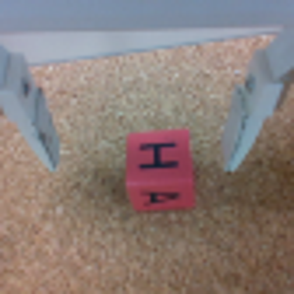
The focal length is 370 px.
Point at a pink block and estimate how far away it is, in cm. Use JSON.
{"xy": [159, 166], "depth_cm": 19.2}
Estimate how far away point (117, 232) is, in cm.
21.3
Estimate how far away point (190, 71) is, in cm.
27.9
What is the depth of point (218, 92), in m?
0.265
